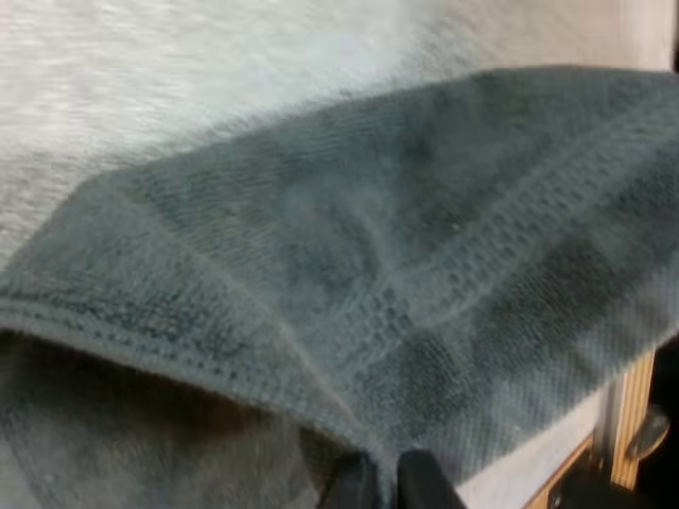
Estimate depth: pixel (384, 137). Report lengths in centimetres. Close to 16 centimetres.
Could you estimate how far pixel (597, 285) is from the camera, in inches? It's about 5 inches away.
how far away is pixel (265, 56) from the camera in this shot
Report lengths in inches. Around 8 inches.
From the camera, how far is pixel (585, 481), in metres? About 0.58 metres.
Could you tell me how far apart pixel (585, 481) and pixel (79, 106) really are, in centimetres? Just about 55 centimetres.
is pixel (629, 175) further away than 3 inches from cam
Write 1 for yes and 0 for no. 1
